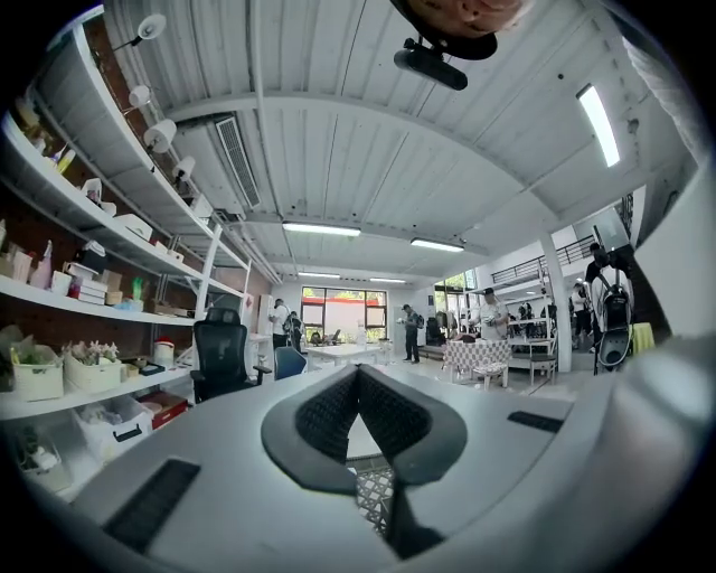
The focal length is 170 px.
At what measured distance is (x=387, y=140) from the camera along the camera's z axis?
58.83 inches

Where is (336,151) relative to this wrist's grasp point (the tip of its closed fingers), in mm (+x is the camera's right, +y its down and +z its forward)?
(-239, -1592, 1535)

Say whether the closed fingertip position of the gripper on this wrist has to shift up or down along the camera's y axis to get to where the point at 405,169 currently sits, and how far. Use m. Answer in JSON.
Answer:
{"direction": "up", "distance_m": 1.524}

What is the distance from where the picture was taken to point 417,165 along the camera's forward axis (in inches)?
69.89

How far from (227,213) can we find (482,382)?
5115 millimetres

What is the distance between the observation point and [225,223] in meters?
2.219

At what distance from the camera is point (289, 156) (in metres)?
1.647

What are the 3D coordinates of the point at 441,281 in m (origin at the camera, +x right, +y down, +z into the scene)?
(2.642, -0.090, 4.892)

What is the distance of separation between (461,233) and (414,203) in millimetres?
1471

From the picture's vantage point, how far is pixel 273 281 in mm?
5126

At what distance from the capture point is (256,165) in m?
1.690

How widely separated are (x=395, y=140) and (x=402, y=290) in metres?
4.265

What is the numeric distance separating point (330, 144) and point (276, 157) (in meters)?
0.681

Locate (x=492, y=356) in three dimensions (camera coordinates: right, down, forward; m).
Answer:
(1.972, 1.043, 1.927)

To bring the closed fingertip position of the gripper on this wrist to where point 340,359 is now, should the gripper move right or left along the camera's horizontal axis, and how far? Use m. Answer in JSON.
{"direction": "left", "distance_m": 0.168}

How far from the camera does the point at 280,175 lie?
1.914 m

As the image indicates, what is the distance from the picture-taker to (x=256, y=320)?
15.173 ft

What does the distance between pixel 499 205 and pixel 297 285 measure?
5468 mm

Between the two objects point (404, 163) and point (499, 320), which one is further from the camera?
point (499, 320)

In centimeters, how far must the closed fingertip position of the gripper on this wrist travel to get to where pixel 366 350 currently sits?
197.6

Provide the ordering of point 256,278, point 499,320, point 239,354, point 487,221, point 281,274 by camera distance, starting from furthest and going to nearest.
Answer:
point 281,274
point 256,278
point 487,221
point 499,320
point 239,354

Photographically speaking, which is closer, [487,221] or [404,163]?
[404,163]

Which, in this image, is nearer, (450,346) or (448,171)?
(448,171)

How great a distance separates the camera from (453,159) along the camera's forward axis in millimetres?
1605

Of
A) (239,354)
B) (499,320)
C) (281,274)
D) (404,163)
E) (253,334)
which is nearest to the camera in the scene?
(239,354)

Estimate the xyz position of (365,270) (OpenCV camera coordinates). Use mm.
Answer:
(269, -418, 4947)

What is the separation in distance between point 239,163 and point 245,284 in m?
1.676
